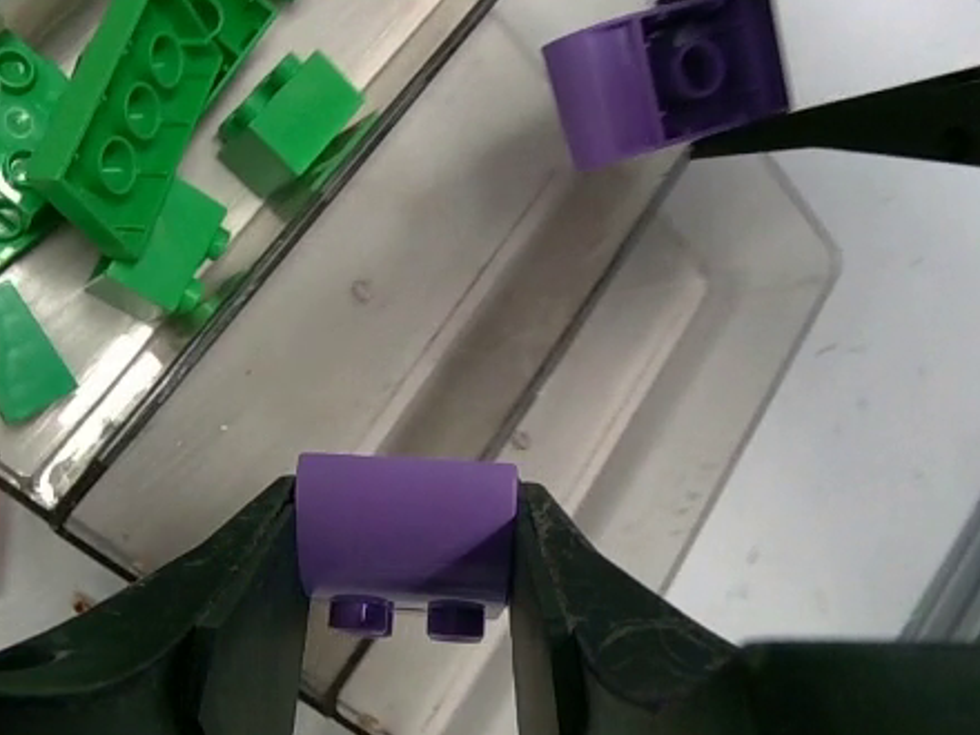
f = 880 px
To grasp the small purple brick at x=664, y=76, the gripper must open about 3 centimetres.
The object referred to as the small purple brick at x=664, y=76 is roughly 6 centimetres long.
